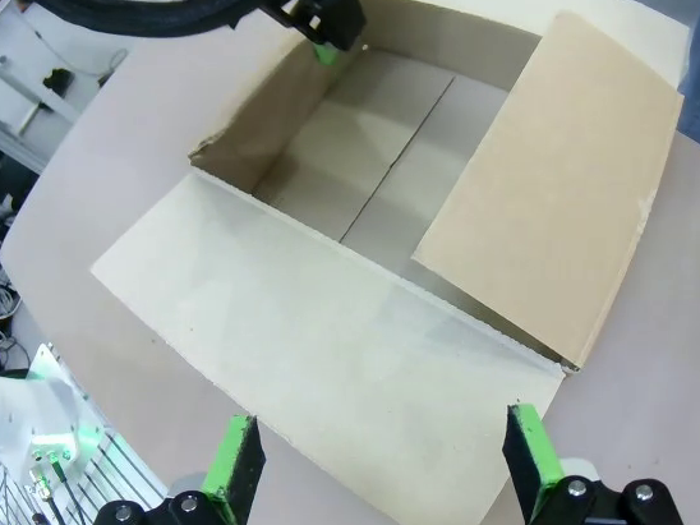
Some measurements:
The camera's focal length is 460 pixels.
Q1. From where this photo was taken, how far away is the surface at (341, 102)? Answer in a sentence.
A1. It's roughly 19.6 inches from the lens.

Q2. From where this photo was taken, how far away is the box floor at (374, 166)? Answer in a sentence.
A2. It's roughly 18.0 inches from the lens.

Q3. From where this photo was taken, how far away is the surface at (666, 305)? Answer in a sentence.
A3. It's roughly 13.3 inches from the lens.

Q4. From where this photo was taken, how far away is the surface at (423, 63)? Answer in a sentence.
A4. It's roughly 19.2 inches from the lens.

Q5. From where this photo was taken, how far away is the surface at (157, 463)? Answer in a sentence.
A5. It's roughly 16.6 inches from the lens.

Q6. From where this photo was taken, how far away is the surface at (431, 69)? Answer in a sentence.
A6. It's roughly 18.9 inches from the lens.

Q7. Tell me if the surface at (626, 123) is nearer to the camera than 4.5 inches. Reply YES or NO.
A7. NO.

